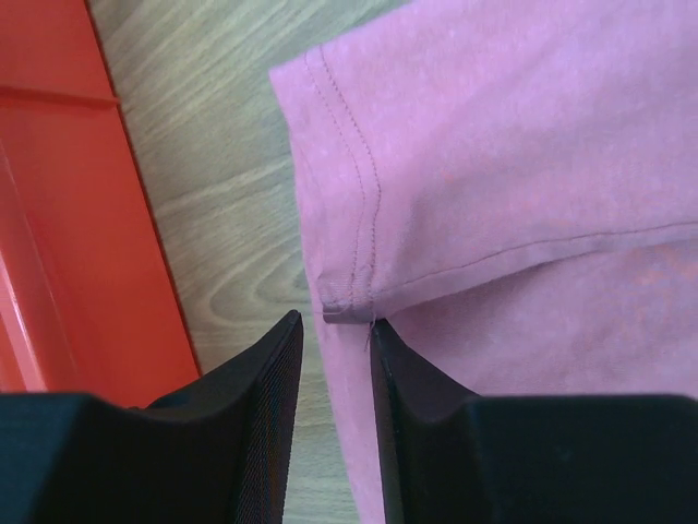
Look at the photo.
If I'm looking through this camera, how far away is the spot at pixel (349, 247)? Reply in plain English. That's 15.1 centimeters.
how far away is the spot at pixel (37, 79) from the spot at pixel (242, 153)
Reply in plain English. Estimated: 8.9 centimeters.
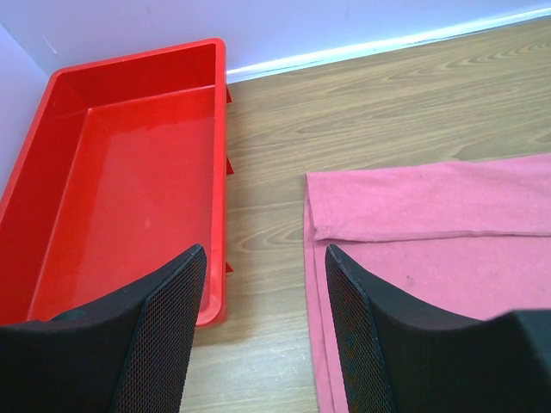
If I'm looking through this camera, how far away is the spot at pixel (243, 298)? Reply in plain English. That's 39.3 centimeters.
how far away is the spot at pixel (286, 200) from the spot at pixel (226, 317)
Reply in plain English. Estimated: 16.7 centimeters.
